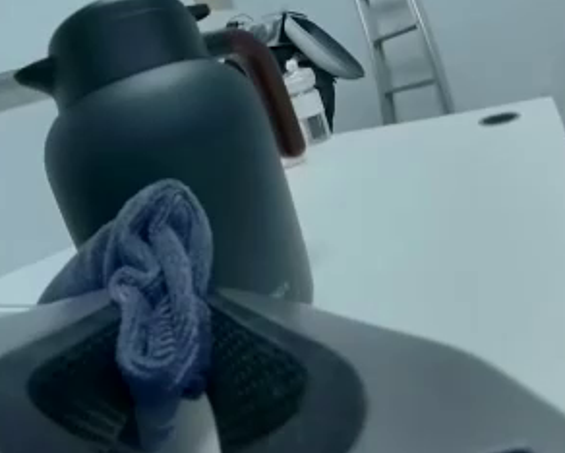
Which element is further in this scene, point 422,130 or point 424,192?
point 422,130

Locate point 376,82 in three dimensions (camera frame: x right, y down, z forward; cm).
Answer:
(72.3, -96.7, 200.6)

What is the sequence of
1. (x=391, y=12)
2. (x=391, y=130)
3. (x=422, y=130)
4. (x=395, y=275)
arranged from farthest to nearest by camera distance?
1. (x=391, y=12)
2. (x=391, y=130)
3. (x=422, y=130)
4. (x=395, y=275)

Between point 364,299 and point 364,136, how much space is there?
497 millimetres

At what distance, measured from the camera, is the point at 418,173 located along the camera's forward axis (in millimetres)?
401

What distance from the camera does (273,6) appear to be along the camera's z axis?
2273mm

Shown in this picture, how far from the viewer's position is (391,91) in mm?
2006

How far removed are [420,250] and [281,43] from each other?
1299mm

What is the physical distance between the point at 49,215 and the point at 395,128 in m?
1.60

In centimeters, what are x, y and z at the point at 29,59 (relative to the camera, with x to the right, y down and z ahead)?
(-122.8, -80.7, 91.6)

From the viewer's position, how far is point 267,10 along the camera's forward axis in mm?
2271

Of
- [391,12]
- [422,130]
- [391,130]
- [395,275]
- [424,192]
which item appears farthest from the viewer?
[391,12]

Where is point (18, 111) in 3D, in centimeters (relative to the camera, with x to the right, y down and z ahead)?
(-135.2, -54.8, 101.4)

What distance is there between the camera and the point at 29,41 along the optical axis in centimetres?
89.5

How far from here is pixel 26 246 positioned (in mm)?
1164

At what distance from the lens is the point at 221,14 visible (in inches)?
73.67

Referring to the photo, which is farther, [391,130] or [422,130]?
[391,130]

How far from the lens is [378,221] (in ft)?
1.09

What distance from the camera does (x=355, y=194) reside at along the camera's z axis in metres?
0.41

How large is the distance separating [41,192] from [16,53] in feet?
2.58

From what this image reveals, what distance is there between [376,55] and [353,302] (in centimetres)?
218.3

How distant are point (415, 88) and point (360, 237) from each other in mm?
2081

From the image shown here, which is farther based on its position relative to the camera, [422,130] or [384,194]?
[422,130]
